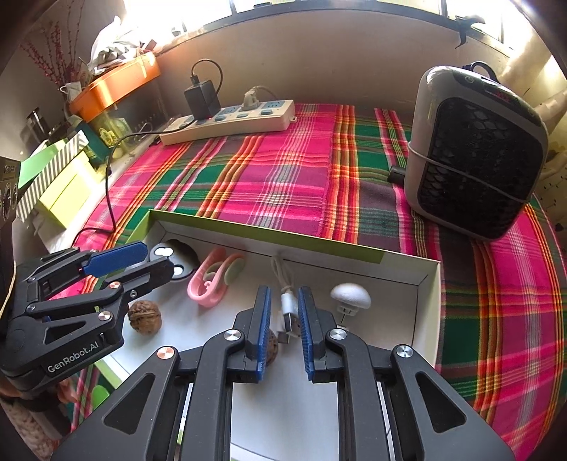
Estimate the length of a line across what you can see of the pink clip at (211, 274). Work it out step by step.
Actual span ≈ 2.3 cm
Endpoints: (198, 267), (225, 282)
Span in the image = √((225 - 198)² + (282 - 267)²) = 31 px
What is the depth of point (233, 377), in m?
0.064
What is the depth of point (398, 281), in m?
0.136
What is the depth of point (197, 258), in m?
0.171
